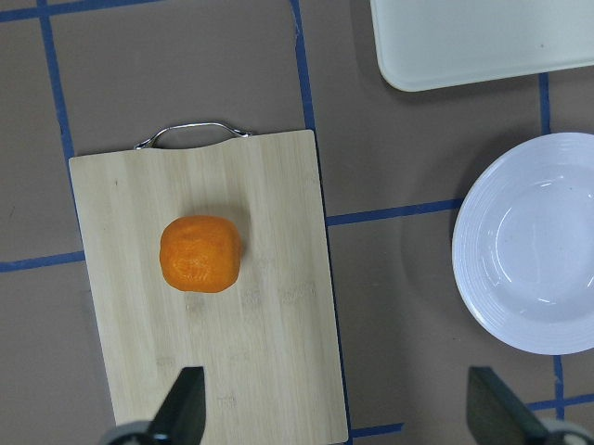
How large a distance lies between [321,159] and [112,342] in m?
0.286

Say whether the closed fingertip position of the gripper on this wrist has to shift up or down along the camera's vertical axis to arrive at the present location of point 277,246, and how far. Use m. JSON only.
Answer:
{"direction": "up", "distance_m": 0.035}

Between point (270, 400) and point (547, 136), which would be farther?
point (270, 400)

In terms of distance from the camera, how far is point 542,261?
456 mm

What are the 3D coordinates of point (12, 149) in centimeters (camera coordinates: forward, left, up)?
(42.9, 28.7, 7.5)

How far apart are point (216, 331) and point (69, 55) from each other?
0.312 meters

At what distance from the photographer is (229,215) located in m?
0.432

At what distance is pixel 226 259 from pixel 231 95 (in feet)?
0.554

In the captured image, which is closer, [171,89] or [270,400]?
[171,89]

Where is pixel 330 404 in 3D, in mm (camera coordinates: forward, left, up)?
(461, -34, -193)

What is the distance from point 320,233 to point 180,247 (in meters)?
0.142

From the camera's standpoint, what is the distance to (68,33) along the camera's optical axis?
41.9cm

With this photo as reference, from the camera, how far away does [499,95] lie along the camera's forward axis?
438mm

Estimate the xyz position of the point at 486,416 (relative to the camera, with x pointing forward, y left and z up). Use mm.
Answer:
(131, -57, -59)

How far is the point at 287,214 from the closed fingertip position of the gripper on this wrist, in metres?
0.283

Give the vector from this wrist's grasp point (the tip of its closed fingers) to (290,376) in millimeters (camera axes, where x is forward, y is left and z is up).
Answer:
(294, 21, -104)

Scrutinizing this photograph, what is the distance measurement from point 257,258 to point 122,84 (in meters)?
0.218

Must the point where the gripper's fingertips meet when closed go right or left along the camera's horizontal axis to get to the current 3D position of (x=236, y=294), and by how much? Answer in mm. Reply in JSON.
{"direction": "left", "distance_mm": 77}

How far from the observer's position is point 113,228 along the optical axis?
429mm

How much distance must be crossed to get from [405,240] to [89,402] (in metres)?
0.380

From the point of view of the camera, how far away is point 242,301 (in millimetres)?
443

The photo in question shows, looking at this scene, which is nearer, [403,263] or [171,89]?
[171,89]

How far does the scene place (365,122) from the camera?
0.437m

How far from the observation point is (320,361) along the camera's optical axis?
45.4 centimetres

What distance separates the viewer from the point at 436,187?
448 millimetres
